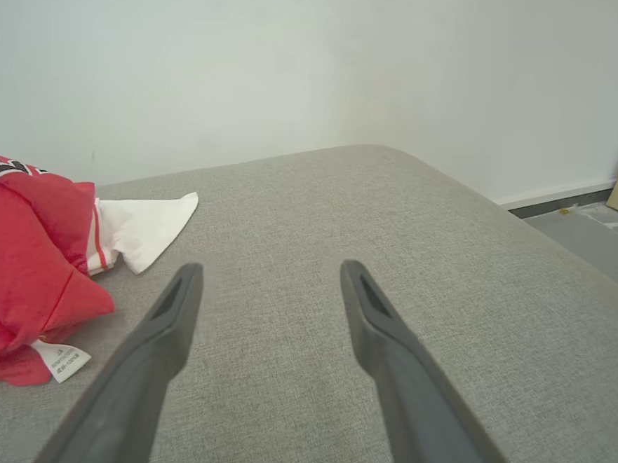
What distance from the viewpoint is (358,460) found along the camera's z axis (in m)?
0.162

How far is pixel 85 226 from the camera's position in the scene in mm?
254

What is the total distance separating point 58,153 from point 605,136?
4.024 ft

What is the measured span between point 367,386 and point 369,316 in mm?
127

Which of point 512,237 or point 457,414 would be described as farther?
point 512,237

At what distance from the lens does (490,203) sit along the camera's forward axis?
37.4cm

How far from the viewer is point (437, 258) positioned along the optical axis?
28.9 centimetres

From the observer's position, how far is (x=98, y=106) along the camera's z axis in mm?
552

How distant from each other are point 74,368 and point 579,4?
3.317 ft

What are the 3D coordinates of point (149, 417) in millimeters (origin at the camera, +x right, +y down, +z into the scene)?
(-33, 39, 66)

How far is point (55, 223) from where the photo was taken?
8.86 inches

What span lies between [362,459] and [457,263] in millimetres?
176

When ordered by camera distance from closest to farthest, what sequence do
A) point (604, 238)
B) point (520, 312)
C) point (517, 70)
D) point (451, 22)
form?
point (520, 312), point (451, 22), point (517, 70), point (604, 238)

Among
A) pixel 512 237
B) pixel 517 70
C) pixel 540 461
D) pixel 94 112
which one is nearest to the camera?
pixel 540 461

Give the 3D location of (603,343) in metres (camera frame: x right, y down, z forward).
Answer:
(0.189, 0.072, 0.219)

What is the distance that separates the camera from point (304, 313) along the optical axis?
23.5cm

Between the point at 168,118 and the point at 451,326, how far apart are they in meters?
0.558

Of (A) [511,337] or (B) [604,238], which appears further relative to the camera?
(B) [604,238]

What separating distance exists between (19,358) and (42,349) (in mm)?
15

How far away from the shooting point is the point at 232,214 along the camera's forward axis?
34.5 cm

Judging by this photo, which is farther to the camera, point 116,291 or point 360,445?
point 116,291

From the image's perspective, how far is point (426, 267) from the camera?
277 mm

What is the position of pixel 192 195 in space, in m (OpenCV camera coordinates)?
(-0.126, -0.039, 0.370)
